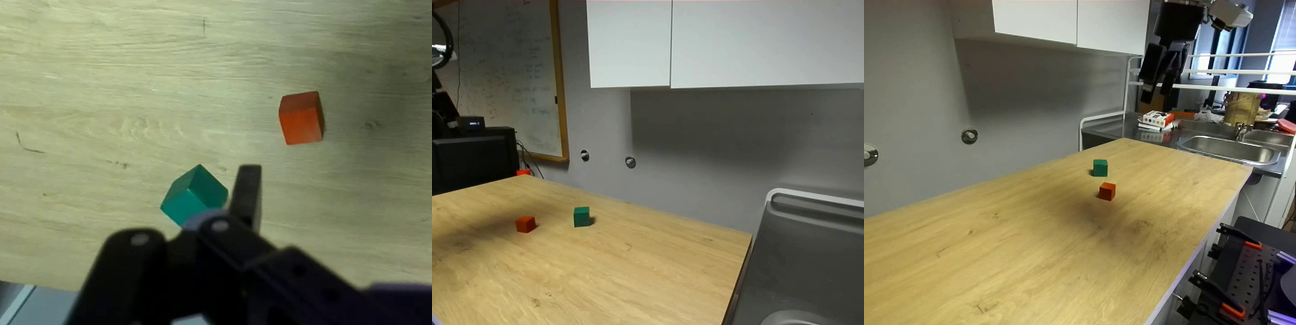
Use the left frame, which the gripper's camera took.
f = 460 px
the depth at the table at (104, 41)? ~50.2 cm
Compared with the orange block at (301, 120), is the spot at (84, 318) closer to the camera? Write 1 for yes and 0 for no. 1
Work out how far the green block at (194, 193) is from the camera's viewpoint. ~54.4 cm
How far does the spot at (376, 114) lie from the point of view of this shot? ~47.2 cm
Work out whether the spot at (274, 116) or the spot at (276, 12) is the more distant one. the spot at (274, 116)
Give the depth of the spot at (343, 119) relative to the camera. ~48.6 cm
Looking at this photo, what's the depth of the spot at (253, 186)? ~14.1 cm
